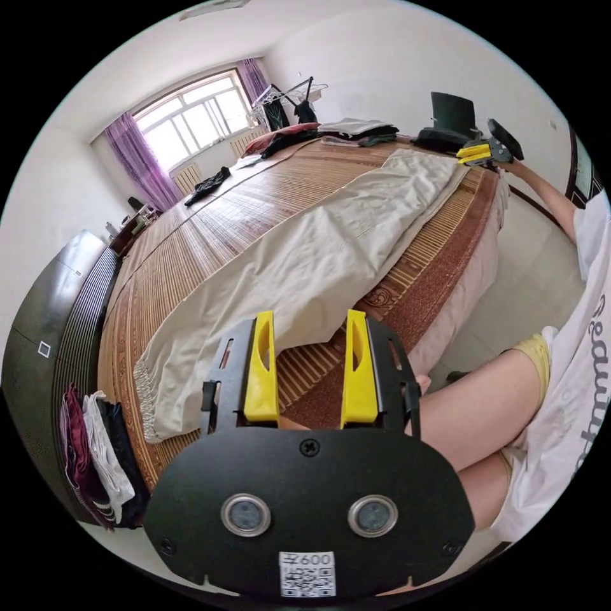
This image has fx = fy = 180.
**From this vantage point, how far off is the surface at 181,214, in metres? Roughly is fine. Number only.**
1.04

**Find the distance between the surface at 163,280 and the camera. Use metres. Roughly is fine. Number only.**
0.62

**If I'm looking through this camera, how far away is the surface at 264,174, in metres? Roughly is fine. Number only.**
0.92

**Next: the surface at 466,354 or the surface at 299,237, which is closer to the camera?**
surface at 299,237

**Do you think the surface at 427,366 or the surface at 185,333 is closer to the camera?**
surface at 427,366

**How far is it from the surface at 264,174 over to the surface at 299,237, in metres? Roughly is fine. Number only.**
0.84

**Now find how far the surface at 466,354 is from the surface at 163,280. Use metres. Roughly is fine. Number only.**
1.68

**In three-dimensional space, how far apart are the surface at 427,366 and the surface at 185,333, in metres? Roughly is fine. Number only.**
0.54

